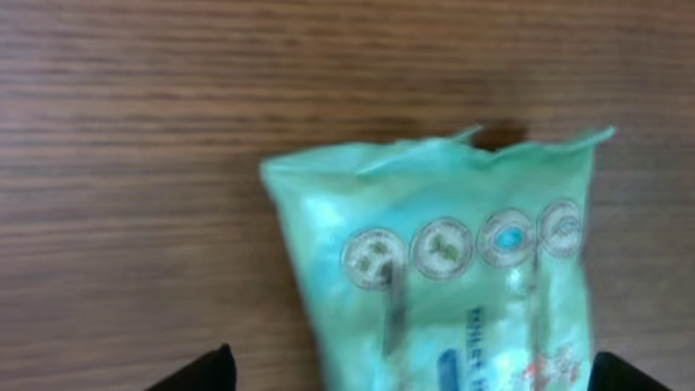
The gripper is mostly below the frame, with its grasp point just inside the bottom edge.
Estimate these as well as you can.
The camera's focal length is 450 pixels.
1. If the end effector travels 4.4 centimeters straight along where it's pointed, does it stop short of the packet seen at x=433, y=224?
No.
